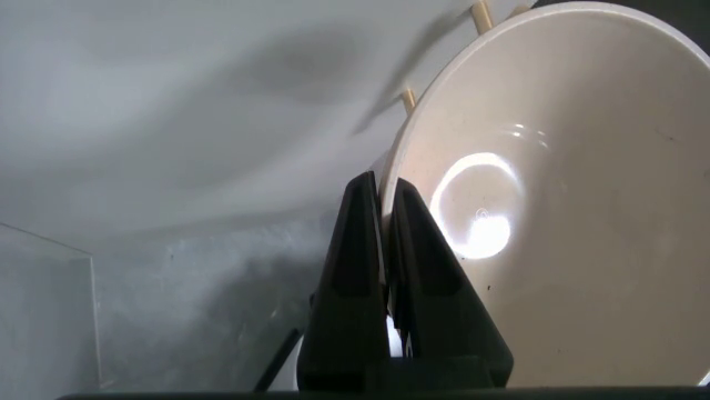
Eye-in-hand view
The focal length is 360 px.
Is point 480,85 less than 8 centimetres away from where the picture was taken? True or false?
False
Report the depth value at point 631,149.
15.6 centimetres
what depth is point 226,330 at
73.5 centimetres
